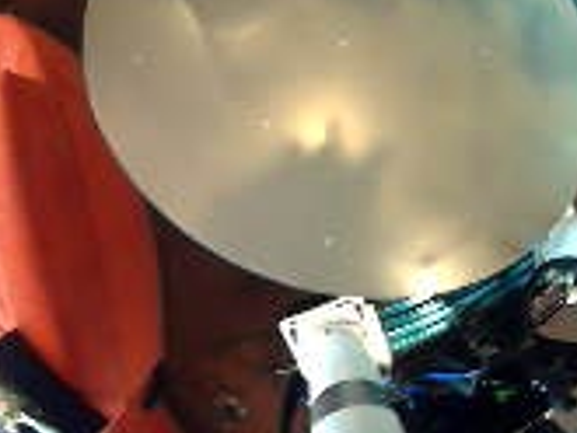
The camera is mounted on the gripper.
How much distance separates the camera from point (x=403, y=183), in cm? ~28 cm
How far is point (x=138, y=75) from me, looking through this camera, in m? ~0.27 m
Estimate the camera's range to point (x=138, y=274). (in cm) ~85 cm
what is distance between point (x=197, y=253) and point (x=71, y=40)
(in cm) ~124 cm
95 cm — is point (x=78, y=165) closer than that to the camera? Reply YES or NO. YES
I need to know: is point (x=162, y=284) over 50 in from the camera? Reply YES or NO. NO
